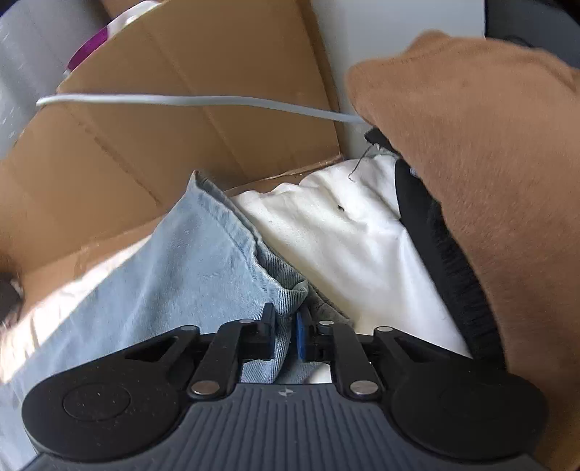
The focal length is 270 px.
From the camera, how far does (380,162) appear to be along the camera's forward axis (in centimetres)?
25.5

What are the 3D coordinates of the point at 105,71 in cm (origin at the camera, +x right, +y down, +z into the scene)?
(-15.4, -14.6, 14.2)

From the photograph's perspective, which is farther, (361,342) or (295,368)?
(295,368)

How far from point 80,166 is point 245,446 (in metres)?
0.312

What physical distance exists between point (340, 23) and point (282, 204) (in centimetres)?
17.6

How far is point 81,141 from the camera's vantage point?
195 mm

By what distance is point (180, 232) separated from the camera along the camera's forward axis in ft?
0.783

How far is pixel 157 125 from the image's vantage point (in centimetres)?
21.1

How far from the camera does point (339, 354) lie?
74mm

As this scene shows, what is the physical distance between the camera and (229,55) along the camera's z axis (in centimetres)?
16.8

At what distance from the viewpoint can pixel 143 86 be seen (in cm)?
16.8

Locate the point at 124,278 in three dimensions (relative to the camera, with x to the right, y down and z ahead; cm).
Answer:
(-18.0, 3.0, 24.7)

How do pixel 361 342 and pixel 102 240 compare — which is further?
pixel 102 240

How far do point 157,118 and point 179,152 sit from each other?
4.5 centimetres

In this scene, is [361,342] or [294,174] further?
[294,174]

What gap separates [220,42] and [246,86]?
0.047m

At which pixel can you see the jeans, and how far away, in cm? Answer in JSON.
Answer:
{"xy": [189, 261], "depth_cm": 22.4}

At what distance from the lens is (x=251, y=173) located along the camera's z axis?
0.933ft
